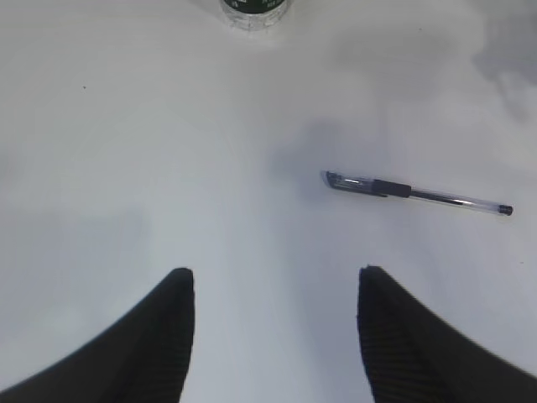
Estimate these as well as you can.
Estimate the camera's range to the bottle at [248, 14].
34.1 centimeters
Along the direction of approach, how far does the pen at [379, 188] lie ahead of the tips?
20.7 centimeters
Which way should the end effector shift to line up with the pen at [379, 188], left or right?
right
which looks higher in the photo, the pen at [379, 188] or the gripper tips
the pen at [379, 188]
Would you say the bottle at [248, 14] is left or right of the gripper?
left
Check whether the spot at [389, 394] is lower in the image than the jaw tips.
yes
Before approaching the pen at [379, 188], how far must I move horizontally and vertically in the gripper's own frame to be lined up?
right 8.5 centimeters, then down 4.6 centimeters
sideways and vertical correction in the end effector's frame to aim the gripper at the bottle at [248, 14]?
left 2.1 centimeters, then up 8.3 centimeters
